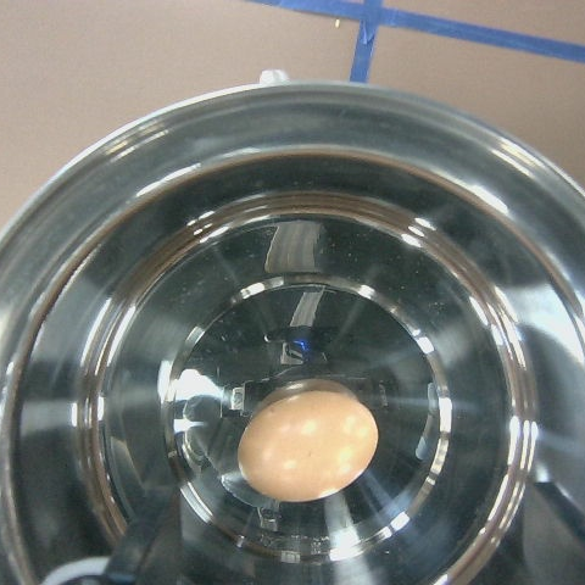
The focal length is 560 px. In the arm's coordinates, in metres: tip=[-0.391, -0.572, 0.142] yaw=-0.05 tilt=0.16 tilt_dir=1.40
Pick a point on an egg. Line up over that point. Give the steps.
Egg: pixel (306, 440)
Where the gripper would land: (331, 444)
Error right in the picture ≈ -0.010 m
Error up in the picture ≈ 0.001 m
Picture right, in the arm's axes = (cos(yaw), sin(yaw)) = (cos(-0.05), sin(-0.05)) = (0.999, -0.050)
Picture up, in the arm's axes = (-sin(yaw), cos(yaw)) = (0.050, 0.999)
Move = error right · picture right + error up · picture up = -0.010 · (0.999, -0.050) + 0.001 · (0.050, 0.999) = (-0.010, 0.001) m
Goal = tip + move = (-0.391, -0.572) + (-0.010, 0.001) = (-0.401, -0.571) m
Length of the move = √((-0.010)² + 0.001²) = 0.010 m
Lined up before the move (within 0.02 m)? 0.010 < 0.02, so yes
